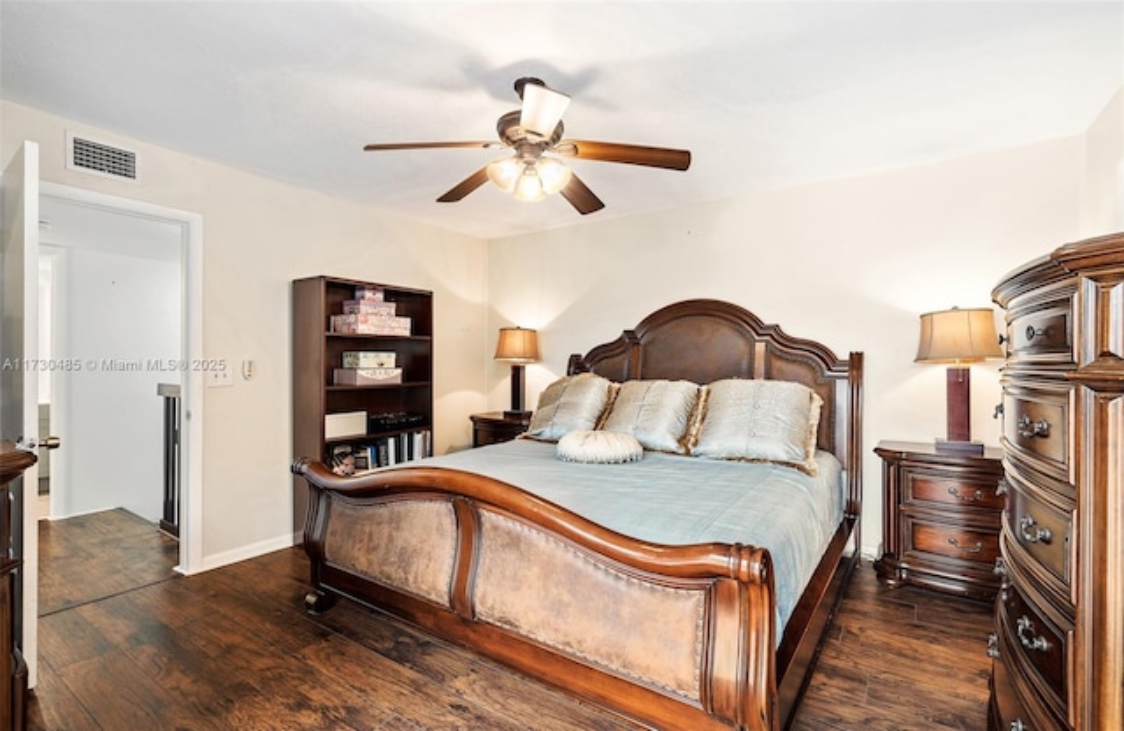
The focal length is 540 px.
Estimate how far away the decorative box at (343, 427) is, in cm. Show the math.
Edge pixels: (324, 427), (367, 423)
Real size ≈ 30.1 cm
Size in pixels = sqrt((367 - 324)^2 + (427 - 423)^2) = 43 px
Distance from the camera = focal length * real size / size in pixels = 540 * 30.1 / 43 = 378.0 cm
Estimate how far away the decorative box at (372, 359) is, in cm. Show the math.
Edge pixels: (341, 358), (397, 358)
Real size ≈ 39.9 cm
Size in pixels = 397 - 341 = 56 px
Distance from the camera = focal length * real size / size in pixels = 540 * 39.9 / 56 = 384.8 cm
